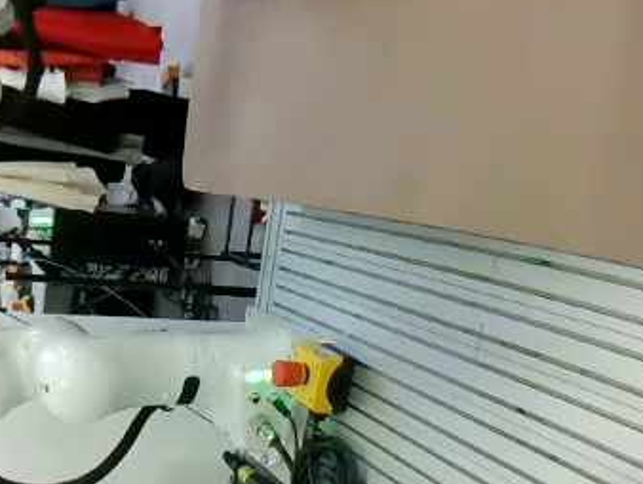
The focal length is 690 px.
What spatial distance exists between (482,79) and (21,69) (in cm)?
174.2

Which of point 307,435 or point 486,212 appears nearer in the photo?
point 486,212

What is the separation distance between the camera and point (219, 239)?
3.211 meters

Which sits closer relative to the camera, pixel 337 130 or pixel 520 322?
pixel 520 322

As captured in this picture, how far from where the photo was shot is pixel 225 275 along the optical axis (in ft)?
10.370

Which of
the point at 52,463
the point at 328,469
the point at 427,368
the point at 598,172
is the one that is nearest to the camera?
the point at 598,172

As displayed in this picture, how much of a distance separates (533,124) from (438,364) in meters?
0.356

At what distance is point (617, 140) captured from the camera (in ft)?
1.512

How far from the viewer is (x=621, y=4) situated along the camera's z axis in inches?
18.03

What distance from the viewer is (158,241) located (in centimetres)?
332.3

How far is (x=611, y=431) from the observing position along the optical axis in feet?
1.905

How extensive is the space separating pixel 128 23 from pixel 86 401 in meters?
1.519

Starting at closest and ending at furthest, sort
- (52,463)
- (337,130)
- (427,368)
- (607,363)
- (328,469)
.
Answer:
(607,363)
(337,130)
(427,368)
(328,469)
(52,463)

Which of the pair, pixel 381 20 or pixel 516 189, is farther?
pixel 381 20

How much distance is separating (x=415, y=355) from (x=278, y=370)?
7.35 inches

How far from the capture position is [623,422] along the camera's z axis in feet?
1.877

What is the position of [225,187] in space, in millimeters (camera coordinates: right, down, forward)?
(-139, -80, 1003)

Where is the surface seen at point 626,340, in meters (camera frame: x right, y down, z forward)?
(0.277, 0.081, 0.581)

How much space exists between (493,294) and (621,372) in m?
0.183

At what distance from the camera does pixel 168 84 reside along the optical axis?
3661 mm

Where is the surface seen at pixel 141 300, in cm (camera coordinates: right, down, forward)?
(-95.3, 30.0, 358.2)

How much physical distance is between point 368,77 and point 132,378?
1.630ft

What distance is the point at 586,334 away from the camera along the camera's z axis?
2.033ft
